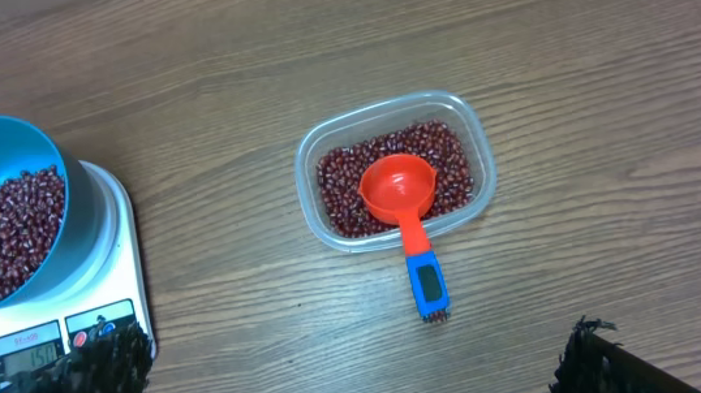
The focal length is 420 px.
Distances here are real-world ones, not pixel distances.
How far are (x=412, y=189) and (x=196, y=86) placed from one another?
0.898 ft

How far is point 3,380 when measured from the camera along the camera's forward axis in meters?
0.398

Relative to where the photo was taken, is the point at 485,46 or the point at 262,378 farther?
the point at 485,46

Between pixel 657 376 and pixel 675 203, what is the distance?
399mm

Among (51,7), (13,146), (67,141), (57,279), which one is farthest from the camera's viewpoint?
(51,7)

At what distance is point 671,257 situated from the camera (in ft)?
1.212

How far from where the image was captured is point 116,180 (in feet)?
1.426

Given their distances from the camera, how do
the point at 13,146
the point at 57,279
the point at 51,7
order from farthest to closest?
the point at 51,7 > the point at 13,146 > the point at 57,279

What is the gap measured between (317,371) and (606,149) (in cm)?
34.5

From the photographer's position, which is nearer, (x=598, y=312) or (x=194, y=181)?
(x=598, y=312)

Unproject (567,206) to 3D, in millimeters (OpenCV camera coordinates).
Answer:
(204, 9, 392)

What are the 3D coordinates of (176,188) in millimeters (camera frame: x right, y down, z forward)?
(-182, -9, 445)

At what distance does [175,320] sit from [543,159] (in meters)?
0.390

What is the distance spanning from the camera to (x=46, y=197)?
15.82 inches

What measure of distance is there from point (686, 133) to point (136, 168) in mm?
556

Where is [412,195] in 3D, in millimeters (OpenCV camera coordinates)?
(55, 0, 373)

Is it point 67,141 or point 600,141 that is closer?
point 600,141

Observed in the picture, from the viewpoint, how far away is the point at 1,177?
41.7cm

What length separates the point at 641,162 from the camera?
0.394 meters

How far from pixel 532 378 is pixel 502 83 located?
0.926 ft

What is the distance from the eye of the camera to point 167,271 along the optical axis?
424mm

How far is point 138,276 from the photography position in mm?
409

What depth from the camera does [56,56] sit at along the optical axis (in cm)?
50.8
